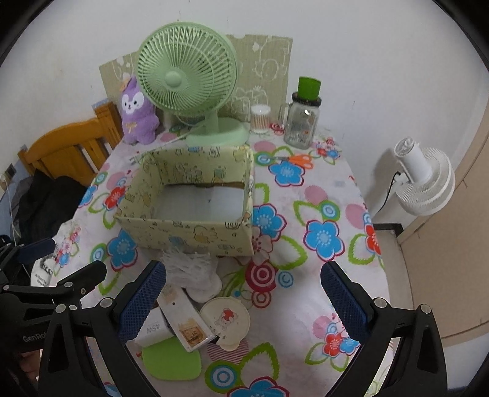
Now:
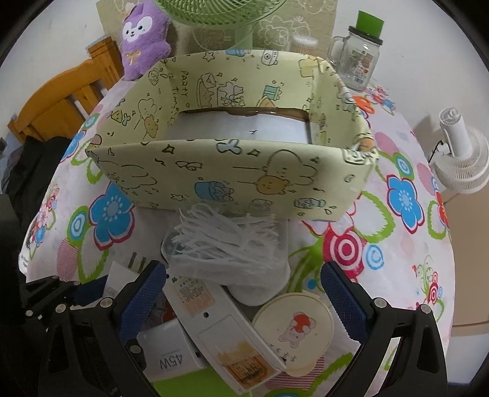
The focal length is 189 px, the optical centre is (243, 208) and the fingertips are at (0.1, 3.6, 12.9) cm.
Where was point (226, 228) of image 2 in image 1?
[184, 259]
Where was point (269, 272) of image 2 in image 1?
[203, 281]
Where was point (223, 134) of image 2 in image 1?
[189, 204]
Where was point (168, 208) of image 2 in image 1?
[157, 248]
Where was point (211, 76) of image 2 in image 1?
[180, 164]
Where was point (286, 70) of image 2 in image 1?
[226, 159]
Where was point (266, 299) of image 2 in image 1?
[207, 298]
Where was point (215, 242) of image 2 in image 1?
[178, 265]
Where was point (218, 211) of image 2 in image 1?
[182, 250]
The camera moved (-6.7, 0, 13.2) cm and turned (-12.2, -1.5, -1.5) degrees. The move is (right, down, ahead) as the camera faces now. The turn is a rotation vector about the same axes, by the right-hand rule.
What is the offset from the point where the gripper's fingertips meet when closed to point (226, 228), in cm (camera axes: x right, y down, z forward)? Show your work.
In image 1: (184, 259)
Lens distortion: too large to triangulate
Depth ≈ 13.4 cm
Right of the camera = (x - centre x) * depth / focal length = (226 - 243) * 13.4 / 189 = -1.2 cm
Down from the camera = (y - centre y) * depth / focal length = (228 - 208) * 13.4 / 189 = 1.4 cm
Offset = (right, down, depth) - fingertips = (-1.2, 1.4, 13.4) - (0.1, 3.6, 12.9) = (-1.3, -2.2, 0.5) cm
Would closing now pinch that exact spot? no
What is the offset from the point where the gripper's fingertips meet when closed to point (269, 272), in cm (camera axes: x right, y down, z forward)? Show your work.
In image 1: (203, 281)
Lens distortion: too large to triangulate
Depth ≈ 13.7 cm
Right of the camera ≈ 2.0 cm
Down from the camera ≈ 4.8 cm
Offset = (right, down, depth) - fingertips = (2.0, 4.8, 13.7) - (0.1, 3.6, 12.9) = (1.9, 1.2, 0.8) cm
Would closing now pinch that exact spot? maybe
